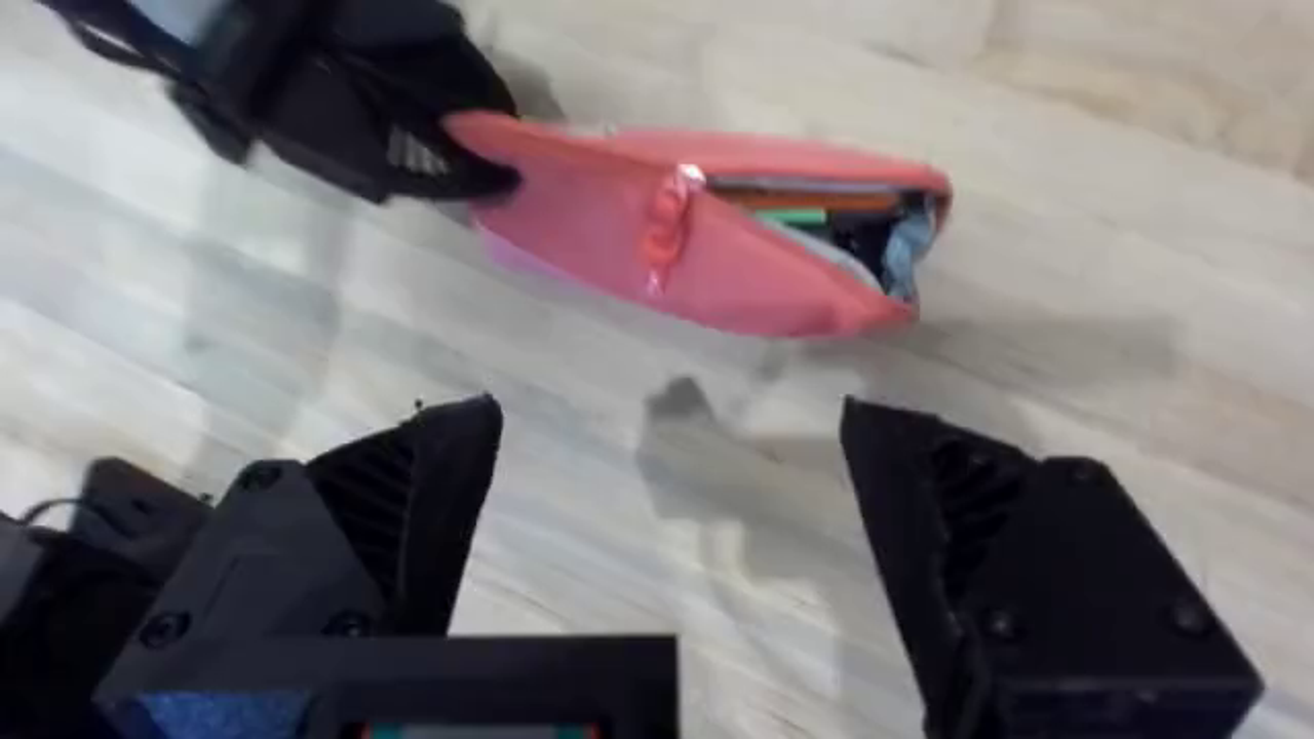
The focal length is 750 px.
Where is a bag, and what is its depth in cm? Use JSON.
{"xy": [760, 235], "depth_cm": 29.8}
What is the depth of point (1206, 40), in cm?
34.2
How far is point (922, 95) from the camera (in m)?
0.369
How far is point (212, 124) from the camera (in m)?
0.319
